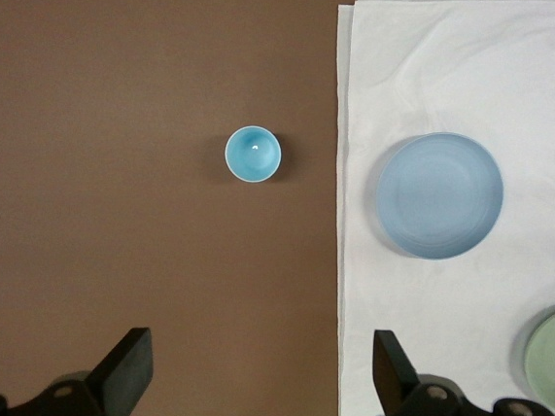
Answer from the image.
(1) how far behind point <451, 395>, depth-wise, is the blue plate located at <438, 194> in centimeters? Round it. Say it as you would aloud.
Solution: Forty-nine centimetres
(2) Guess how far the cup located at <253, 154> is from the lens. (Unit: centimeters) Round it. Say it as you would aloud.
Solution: Fifty-eight centimetres
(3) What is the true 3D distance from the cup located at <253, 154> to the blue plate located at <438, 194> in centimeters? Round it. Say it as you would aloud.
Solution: Thirty centimetres
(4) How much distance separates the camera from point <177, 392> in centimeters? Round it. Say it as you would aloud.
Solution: Sixty-six centimetres
